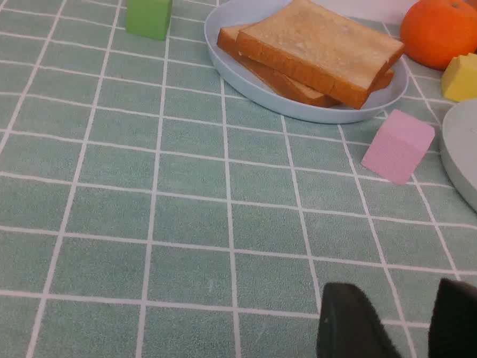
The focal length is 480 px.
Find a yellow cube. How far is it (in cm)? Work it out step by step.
Position in the image: (470, 75)
Edge pixels: (464, 55), (472, 98)
Apparent span = sqrt((472 - 464)**2 + (98 - 55)**2) = 44 px
Actual span ~ 3.9 cm
Depth = focal length * actual span / apparent span = 480 * 3.9 / 44 = 42.5 cm
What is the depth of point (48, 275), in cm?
23.3
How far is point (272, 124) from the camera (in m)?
0.366
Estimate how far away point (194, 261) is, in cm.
25.7
